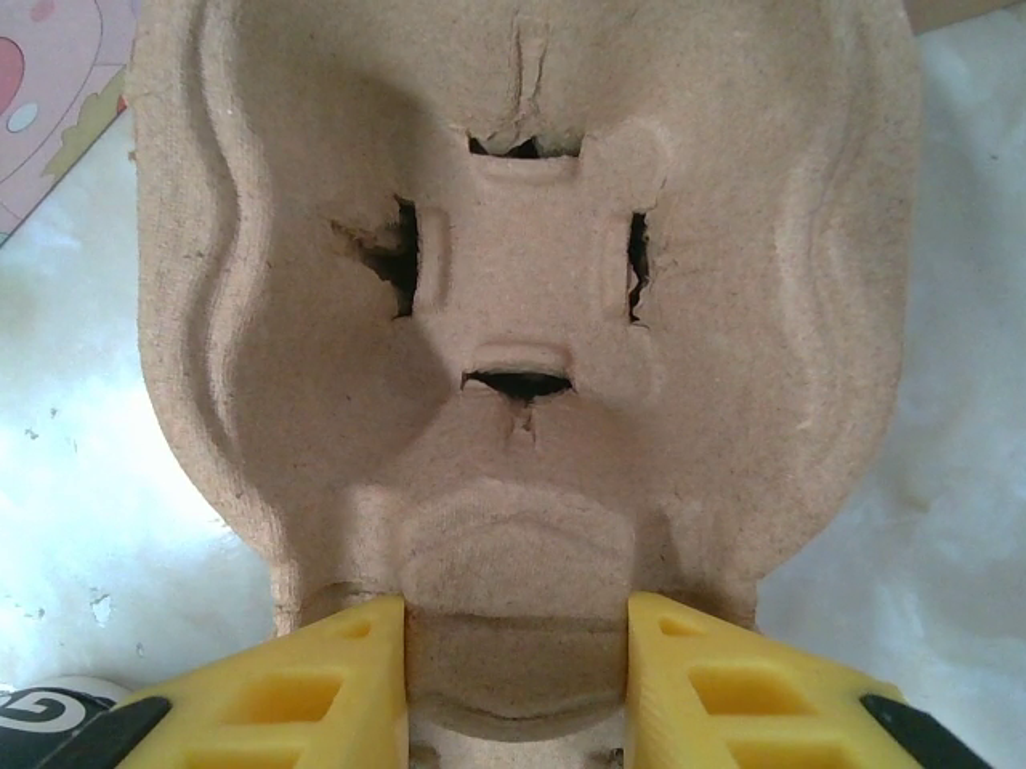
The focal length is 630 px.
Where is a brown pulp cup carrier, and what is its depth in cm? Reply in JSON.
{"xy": [521, 311], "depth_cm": 13.1}
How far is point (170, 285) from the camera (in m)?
0.08
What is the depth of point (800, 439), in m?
0.09
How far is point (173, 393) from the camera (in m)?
0.09
